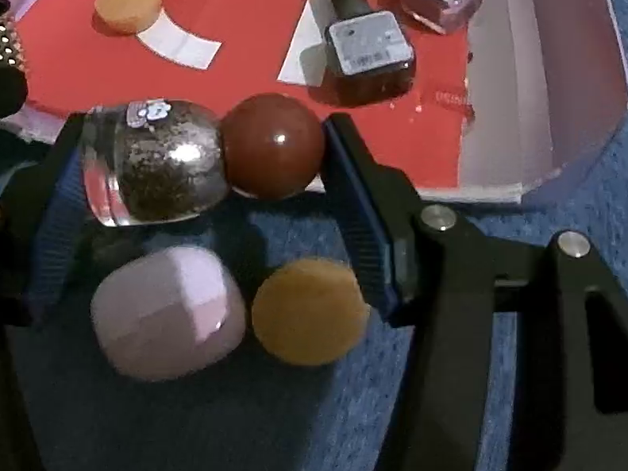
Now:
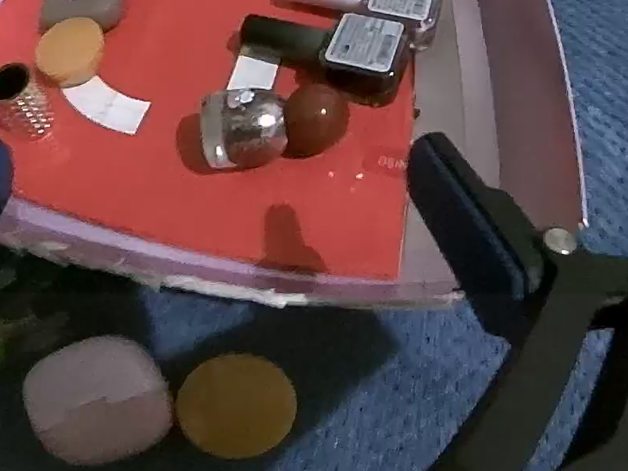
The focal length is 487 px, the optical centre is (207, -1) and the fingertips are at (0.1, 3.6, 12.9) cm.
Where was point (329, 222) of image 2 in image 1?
[389, 147]
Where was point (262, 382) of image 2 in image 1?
[334, 286]
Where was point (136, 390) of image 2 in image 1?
[211, 295]
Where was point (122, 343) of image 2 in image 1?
[197, 253]
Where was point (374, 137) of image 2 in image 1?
[431, 75]
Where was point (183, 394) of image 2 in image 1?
[257, 302]
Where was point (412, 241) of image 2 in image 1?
[467, 166]
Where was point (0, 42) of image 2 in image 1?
out of view
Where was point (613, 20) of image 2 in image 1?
out of view
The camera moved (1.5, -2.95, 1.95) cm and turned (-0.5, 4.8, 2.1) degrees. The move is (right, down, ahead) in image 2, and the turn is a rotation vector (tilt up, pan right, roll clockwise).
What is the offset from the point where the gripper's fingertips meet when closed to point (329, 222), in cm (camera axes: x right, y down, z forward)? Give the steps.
In image 1: (389, 147)
Lens distortion: too large to triangulate
Depth: about 16.4 cm
Right of the camera: about 4.5 cm
Down from the camera: about 8.3 cm
From the fingertips = (right, down, depth) - fingertips = (4.5, 8.3, 16.4) - (0.1, 3.6, 12.9) = (4.4, 4.7, 3.5) cm
If I closed now, would that point be between the fingertips? no
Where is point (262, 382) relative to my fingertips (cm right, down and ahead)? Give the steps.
In image 1: (334, 286)
Lens distortion: too large to triangulate
Depth: about 11.6 cm
Right of the camera: about 1.7 cm
Down from the camera: about 11.9 cm
From the fingertips = (right, down, depth) - fingertips = (1.7, 11.9, 11.6) - (0.1, 3.6, 12.9) = (1.6, 8.3, -1.3) cm
If I closed now, would that point be between the fingertips? no
